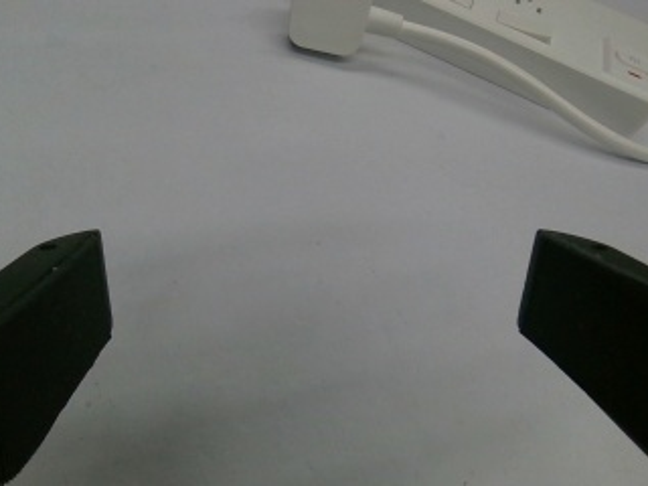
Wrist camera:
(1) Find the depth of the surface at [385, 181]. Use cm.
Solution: 18.5 cm.
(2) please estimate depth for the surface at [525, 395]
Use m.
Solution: 0.150 m.
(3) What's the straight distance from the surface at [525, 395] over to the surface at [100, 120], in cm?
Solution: 18.1 cm.
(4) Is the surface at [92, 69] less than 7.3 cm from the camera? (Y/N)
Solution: N.
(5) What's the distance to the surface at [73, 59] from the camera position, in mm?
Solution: 175 mm.
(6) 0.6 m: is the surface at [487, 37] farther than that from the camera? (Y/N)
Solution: N.
